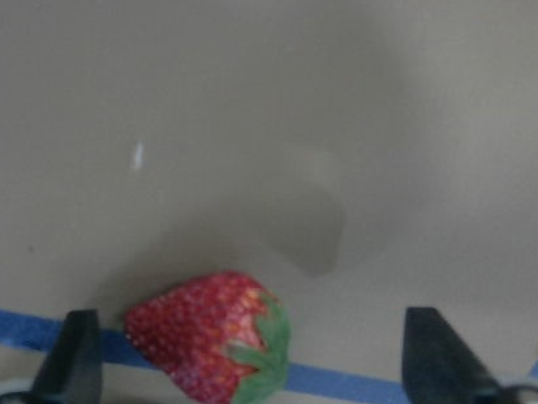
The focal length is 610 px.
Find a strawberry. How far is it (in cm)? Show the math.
Position in the image: (215, 331)
Edges: (164, 371), (284, 313)
Size in the image = √((284 − 164)² + (371 − 313)²) = 133 px
Physical size ≈ 3.0 cm
Distance from the camera = focal length × physical size ÷ size in the image = 610 × 3.0 ÷ 133 = 13.8 cm
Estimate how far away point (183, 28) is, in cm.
12.4
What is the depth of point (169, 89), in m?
0.13
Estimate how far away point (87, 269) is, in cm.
14.1
